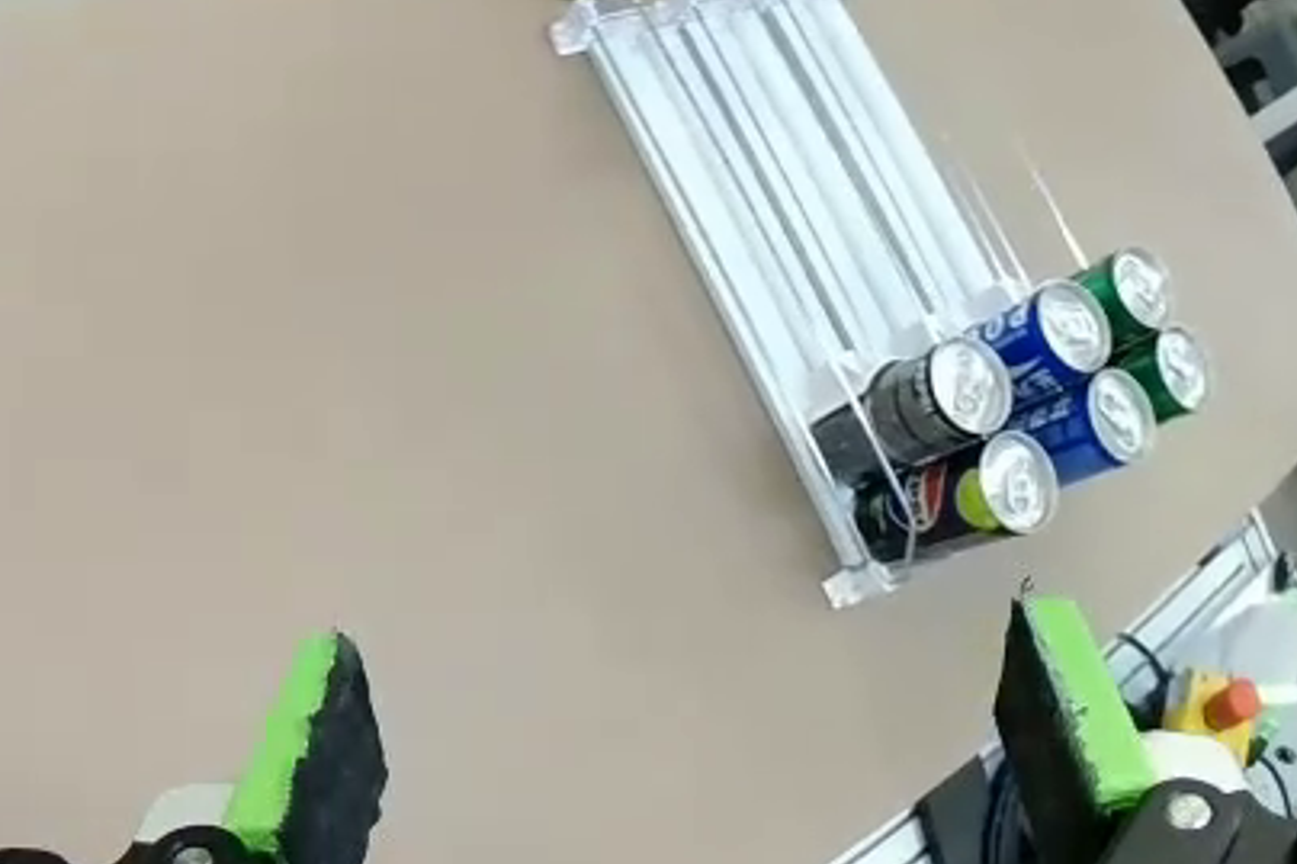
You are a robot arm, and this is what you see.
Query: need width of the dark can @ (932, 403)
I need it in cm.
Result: 5.4 centimetres or so.
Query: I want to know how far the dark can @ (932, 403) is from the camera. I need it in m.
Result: 0.552 metres.
